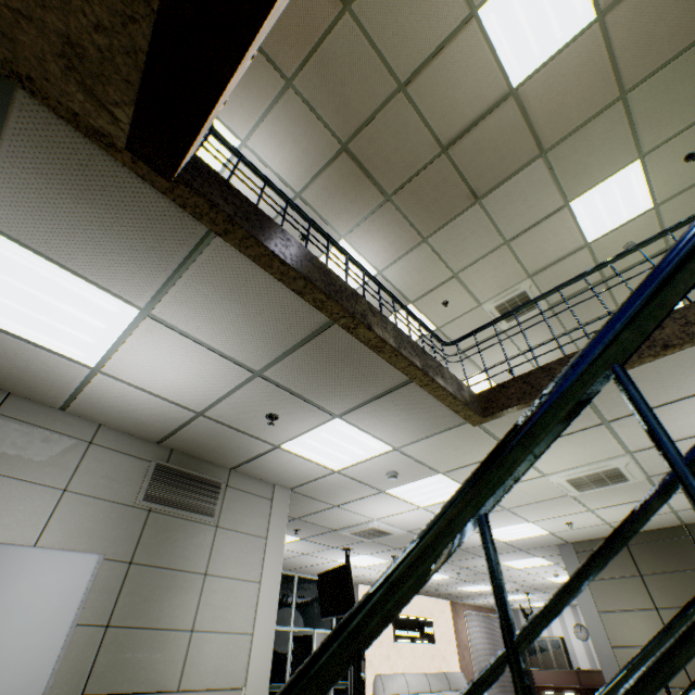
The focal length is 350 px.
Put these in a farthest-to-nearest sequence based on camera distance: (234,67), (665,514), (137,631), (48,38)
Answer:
1. (665,514)
2. (137,631)
3. (48,38)
4. (234,67)

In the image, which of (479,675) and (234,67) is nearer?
(479,675)

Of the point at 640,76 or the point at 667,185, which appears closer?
the point at 640,76

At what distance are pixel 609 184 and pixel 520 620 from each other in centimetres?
1993

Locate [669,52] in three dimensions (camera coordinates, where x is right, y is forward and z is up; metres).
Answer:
(3.82, 4.12, 3.50)

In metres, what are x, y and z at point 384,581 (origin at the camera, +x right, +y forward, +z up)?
(0.07, 0.64, -0.43)

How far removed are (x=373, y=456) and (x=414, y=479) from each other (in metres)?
0.93

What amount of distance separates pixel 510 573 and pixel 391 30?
41.4 ft

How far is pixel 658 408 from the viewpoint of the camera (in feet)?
11.4

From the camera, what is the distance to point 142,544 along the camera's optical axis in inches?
140

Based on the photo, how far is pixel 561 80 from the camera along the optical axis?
14.2 feet

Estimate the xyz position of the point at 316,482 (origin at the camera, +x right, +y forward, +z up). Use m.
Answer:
(-0.44, 4.97, -1.93)

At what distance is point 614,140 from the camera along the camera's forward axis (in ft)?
15.8

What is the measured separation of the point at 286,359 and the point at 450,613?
54.0 feet

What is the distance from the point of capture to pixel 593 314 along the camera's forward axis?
7242 millimetres

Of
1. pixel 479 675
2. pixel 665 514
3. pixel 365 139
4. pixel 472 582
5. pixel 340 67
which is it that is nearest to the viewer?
pixel 479 675

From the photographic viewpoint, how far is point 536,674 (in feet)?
42.6

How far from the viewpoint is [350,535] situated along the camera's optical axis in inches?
273

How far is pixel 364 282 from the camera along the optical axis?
3469 millimetres

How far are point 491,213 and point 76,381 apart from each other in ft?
19.5

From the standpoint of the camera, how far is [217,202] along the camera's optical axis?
6.15 ft

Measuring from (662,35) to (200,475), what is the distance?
7.53 metres

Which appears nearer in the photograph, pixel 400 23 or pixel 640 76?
pixel 400 23
